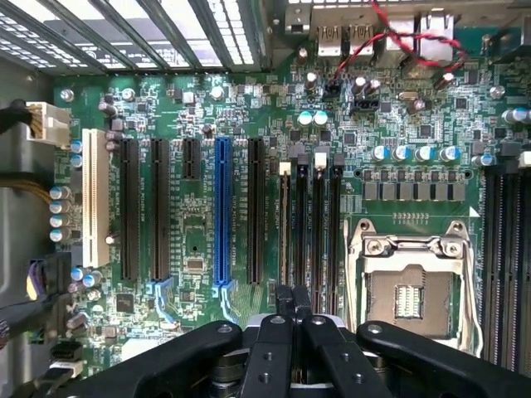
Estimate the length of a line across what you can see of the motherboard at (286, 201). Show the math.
Real size ≈ 27.0 cm
Opposite edges: (54, 213), (485, 191)
Size in the image = √((485 - 54)² + (213 - 191)²) = 432 px
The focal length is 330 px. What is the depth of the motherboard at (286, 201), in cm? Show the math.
Distance from the camera = focal length · real size / size in the image = 330 · 27.0 / 432 = 20.6 cm
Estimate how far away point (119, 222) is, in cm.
21.3
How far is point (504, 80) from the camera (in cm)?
19.5
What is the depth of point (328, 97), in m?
0.200
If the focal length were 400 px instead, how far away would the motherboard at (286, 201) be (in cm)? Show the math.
Distance from the camera = focal length · real size / size in the image = 400 · 27.0 / 432 = 25.0 cm
